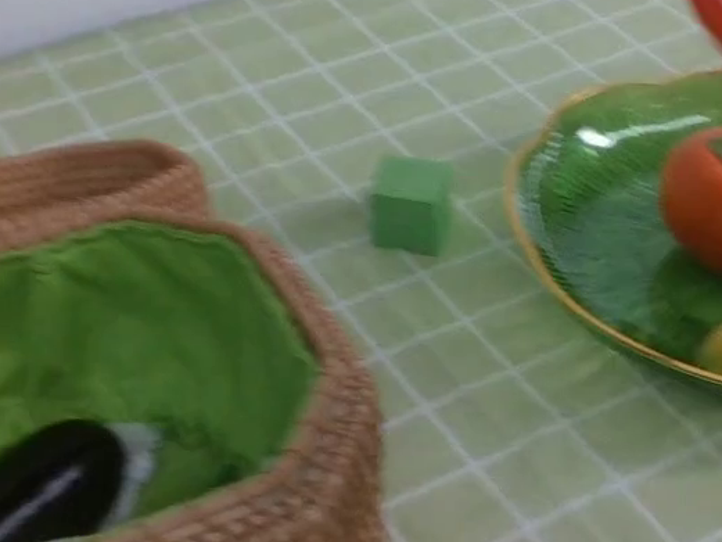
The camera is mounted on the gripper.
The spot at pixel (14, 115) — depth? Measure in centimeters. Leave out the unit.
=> 75.9
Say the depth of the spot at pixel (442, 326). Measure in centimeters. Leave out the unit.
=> 61.2
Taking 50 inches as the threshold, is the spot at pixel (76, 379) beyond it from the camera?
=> No
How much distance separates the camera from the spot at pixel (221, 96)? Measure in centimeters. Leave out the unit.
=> 78.0
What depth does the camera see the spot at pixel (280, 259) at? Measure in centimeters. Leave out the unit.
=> 44.5
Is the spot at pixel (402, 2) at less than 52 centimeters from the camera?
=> No
